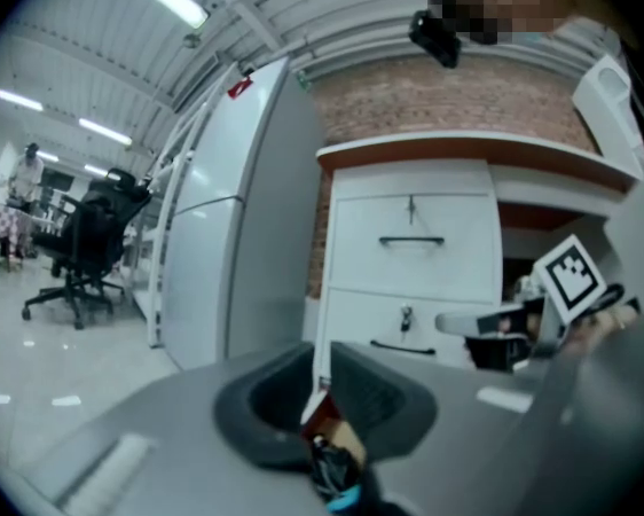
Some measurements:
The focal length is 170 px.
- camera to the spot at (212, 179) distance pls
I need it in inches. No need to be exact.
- Estimated at 21 inches.
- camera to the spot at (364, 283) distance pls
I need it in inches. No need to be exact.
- Estimated at 12 inches.
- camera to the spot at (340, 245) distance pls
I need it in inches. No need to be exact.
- Estimated at 14 inches.
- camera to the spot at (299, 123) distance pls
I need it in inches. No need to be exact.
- Estimated at 29 inches.
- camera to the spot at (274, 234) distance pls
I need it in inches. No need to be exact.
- Estimated at 26 inches.
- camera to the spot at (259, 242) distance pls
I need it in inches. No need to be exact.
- Estimated at 23 inches.
